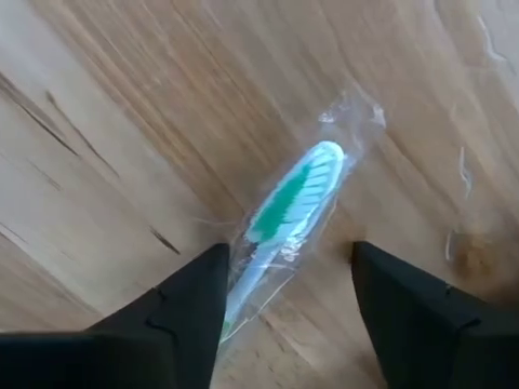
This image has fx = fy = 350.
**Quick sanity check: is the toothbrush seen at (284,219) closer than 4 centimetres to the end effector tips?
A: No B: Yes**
B

